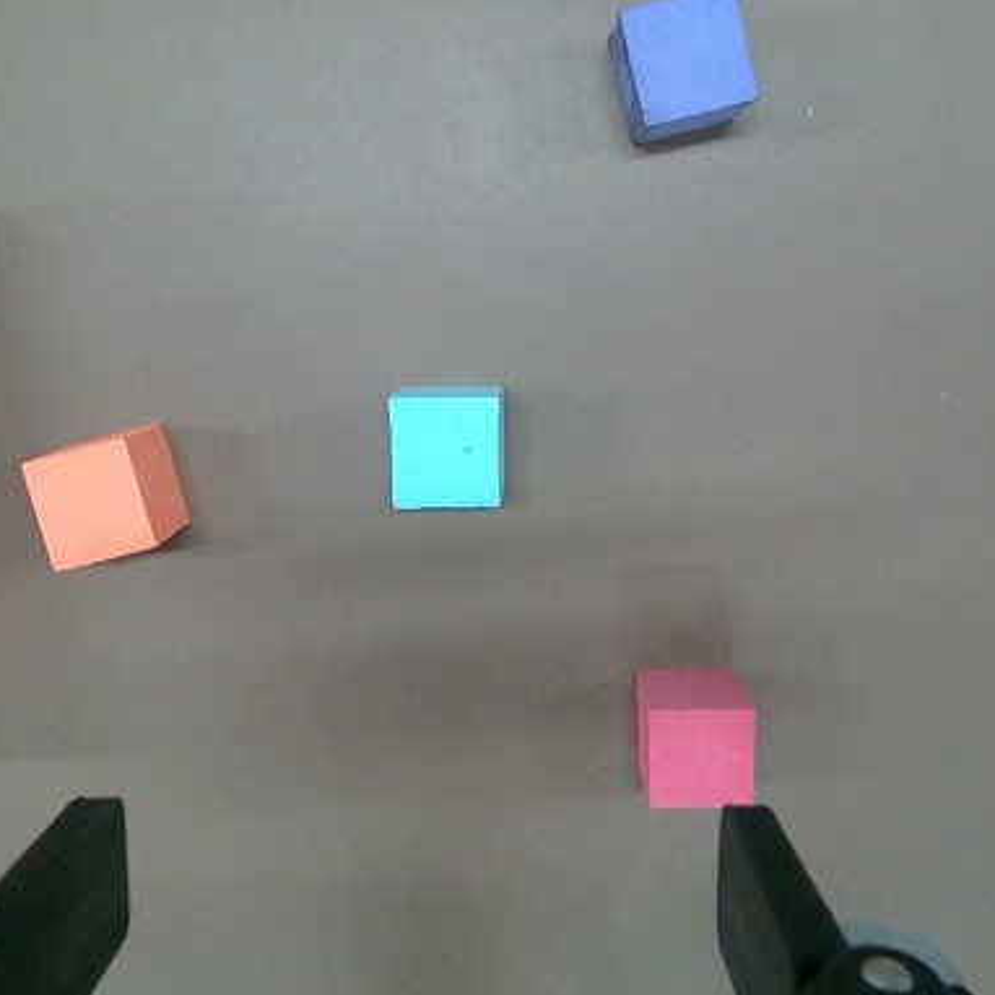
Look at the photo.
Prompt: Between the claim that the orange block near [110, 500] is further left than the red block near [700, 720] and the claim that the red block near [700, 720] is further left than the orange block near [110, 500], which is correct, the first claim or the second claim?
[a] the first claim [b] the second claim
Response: [a] the first claim

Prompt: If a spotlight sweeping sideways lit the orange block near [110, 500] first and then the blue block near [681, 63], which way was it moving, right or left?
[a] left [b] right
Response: [b] right

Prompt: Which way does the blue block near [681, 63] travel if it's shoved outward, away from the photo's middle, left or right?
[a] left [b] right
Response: [b] right

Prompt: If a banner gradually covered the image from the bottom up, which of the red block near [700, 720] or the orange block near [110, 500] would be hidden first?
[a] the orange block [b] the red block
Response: [b] the red block

